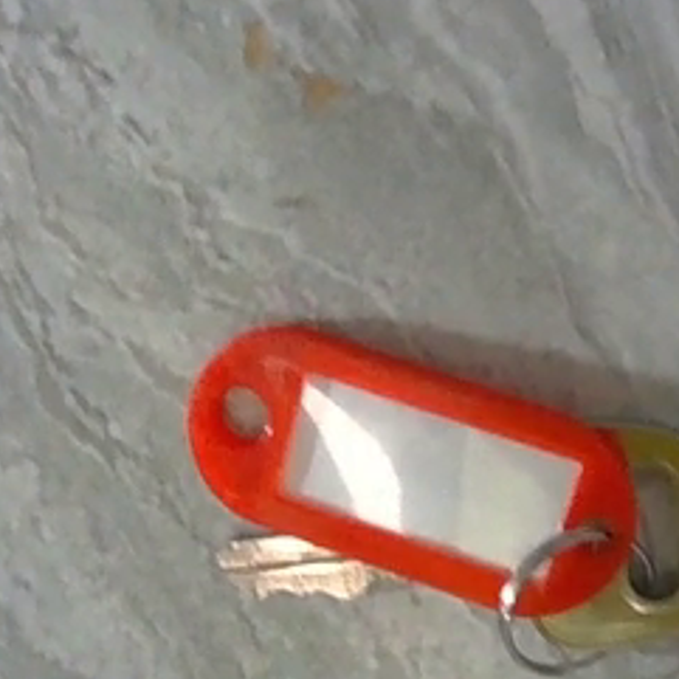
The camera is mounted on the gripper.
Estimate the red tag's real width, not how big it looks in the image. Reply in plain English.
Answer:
The red tag: about 2.2 cm.
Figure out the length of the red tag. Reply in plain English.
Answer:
Best guess, 4.9 cm.
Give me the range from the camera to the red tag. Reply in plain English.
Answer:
Close to 11.7 cm.
